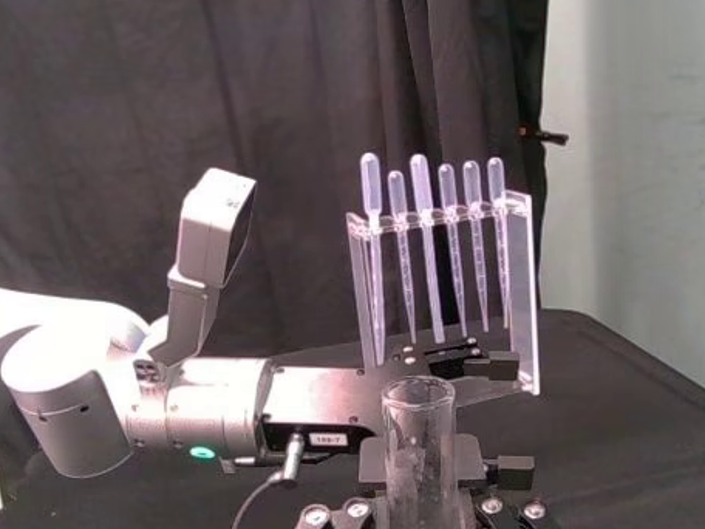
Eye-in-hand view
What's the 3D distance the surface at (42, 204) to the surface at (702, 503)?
1241 mm
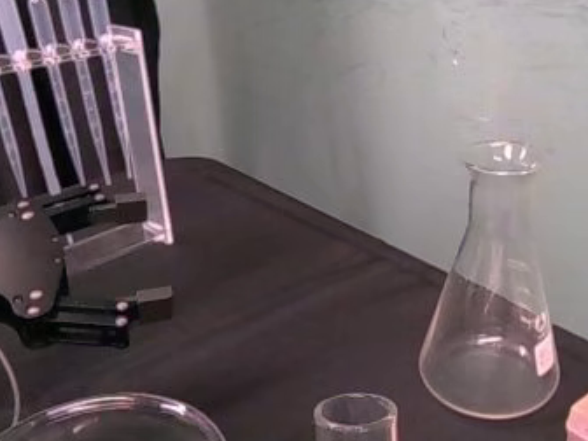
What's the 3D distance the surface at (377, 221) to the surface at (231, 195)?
400 mm
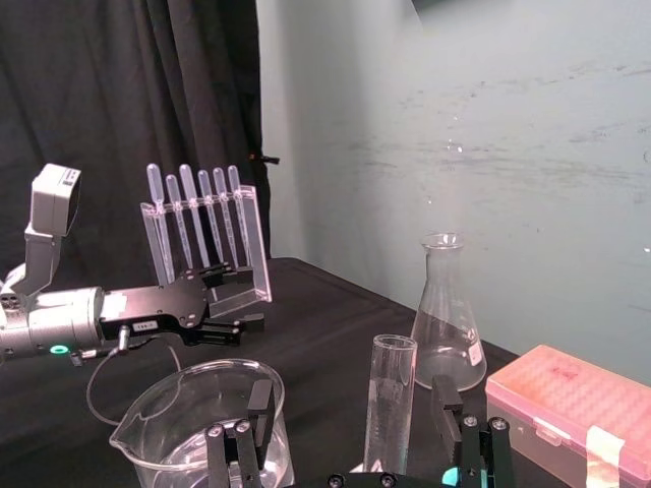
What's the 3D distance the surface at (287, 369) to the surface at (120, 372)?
214 mm
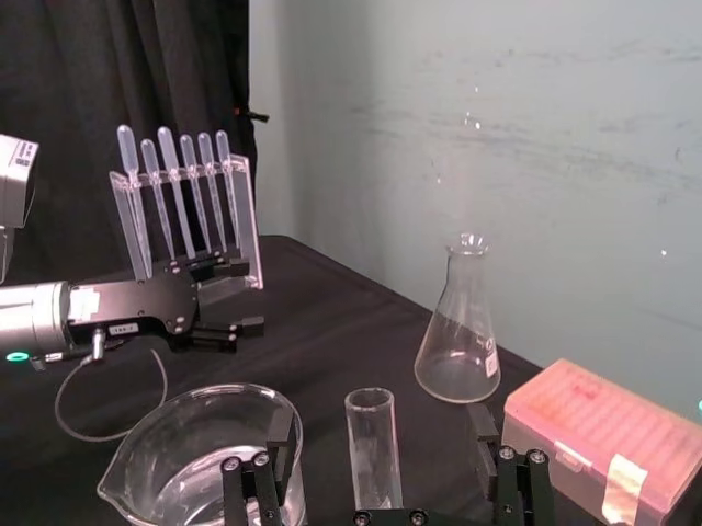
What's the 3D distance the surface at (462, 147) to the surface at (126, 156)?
554 mm
